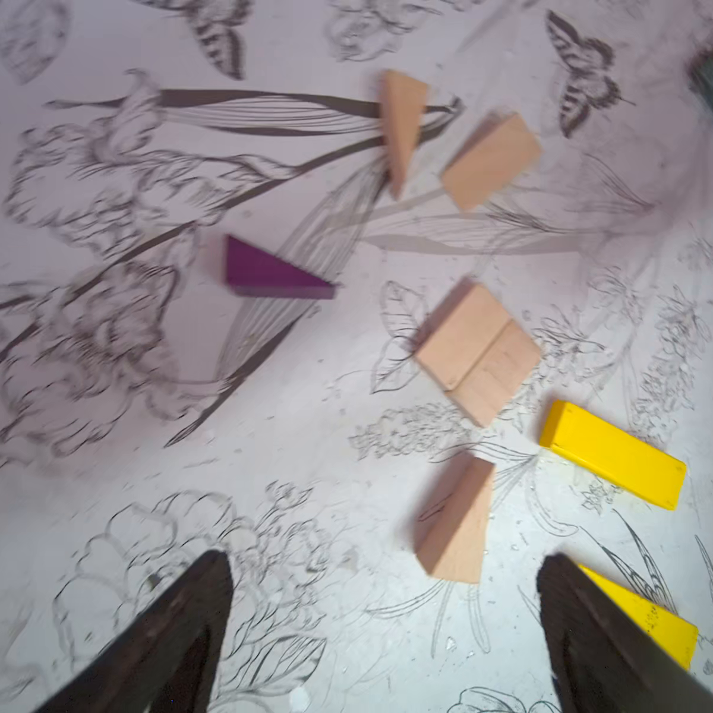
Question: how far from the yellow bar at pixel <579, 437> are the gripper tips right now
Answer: Approx. 191 mm

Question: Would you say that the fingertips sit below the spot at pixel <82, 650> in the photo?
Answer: No

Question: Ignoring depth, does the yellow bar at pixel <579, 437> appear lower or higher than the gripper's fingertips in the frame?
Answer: Higher

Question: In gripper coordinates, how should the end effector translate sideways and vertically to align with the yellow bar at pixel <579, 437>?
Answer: 118 mm to the right, 68 mm down

